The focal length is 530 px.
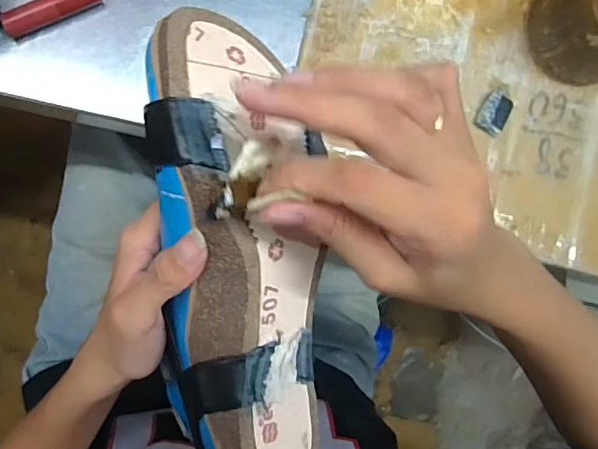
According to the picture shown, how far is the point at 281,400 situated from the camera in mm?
265

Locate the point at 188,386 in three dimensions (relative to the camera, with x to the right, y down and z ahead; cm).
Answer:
(-5.8, 8.5, 26.9)

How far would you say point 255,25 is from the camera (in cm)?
37.5

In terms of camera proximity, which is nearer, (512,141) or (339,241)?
(339,241)

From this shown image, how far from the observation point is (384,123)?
0.176 metres

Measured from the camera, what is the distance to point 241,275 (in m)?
0.237

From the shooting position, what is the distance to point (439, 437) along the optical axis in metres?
1.308

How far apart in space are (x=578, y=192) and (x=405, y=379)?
0.950 m

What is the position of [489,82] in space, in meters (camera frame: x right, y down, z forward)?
(0.137, -0.103, 0.406)

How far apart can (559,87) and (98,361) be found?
37.9 centimetres

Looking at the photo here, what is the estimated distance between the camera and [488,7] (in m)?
0.411

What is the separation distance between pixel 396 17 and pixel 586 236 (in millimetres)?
218

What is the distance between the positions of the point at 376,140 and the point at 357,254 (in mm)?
55

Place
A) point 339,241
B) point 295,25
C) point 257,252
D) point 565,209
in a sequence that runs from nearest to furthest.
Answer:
1. point 339,241
2. point 257,252
3. point 295,25
4. point 565,209

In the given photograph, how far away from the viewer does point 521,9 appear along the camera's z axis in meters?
0.418

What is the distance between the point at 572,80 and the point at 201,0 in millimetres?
273

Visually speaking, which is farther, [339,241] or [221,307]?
[221,307]

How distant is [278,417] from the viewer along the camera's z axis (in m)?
0.263

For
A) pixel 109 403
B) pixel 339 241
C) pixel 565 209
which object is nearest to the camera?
pixel 339 241

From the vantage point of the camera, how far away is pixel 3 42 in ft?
1.108

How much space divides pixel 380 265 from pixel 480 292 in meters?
0.051

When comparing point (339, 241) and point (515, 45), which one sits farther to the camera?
point (515, 45)

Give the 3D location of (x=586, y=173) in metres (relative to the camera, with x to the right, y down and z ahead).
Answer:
(0.215, -0.038, 0.427)
